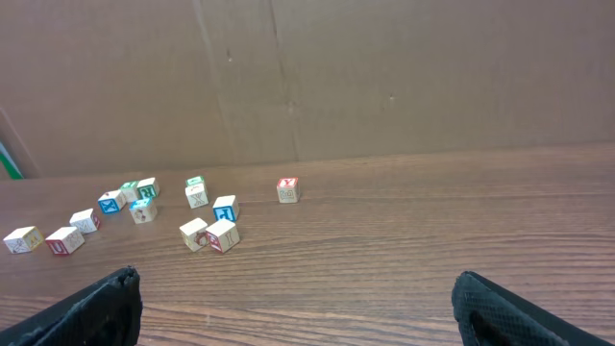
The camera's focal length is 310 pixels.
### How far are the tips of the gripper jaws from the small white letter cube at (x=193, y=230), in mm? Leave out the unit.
366

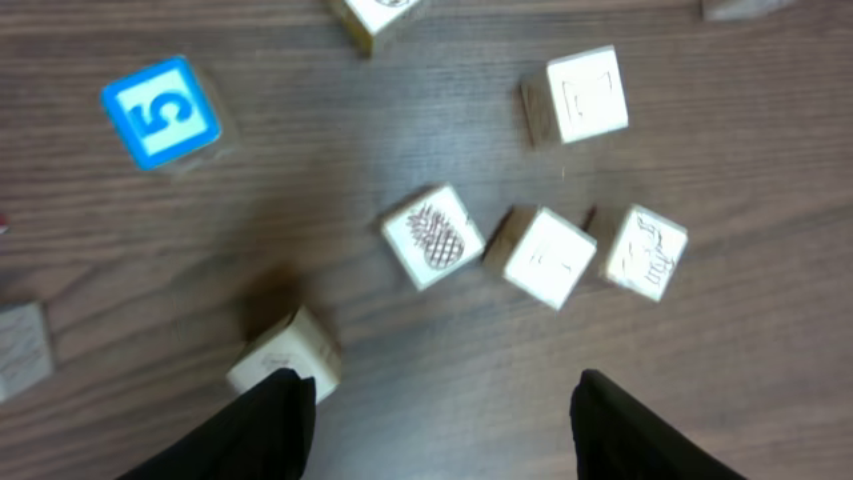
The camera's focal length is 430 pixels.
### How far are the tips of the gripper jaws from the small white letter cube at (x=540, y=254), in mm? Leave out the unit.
94

